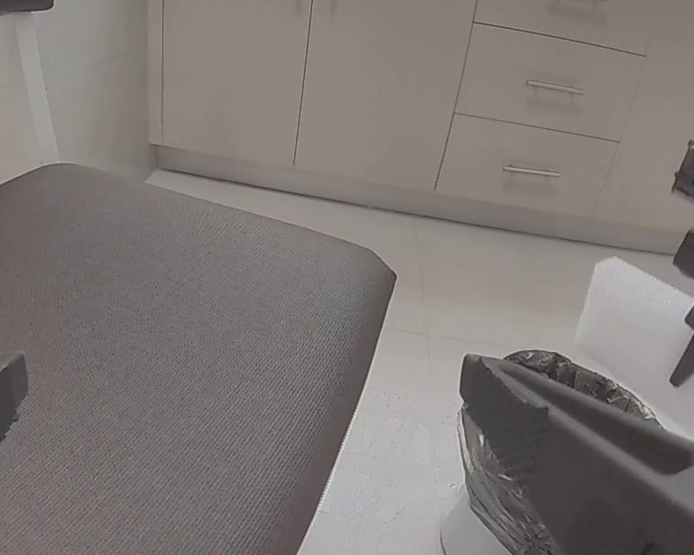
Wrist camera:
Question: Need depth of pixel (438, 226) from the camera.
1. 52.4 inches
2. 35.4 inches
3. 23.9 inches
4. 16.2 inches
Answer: 1

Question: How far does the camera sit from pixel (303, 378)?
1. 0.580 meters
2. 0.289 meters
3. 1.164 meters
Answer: 2

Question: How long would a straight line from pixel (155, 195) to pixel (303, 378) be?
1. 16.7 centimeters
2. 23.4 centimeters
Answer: 2

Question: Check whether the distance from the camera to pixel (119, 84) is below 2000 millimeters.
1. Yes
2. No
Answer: 1

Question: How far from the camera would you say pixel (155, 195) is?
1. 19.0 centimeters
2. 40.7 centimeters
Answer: 2

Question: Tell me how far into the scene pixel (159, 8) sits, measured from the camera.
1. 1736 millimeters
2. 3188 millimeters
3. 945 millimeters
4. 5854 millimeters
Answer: 3

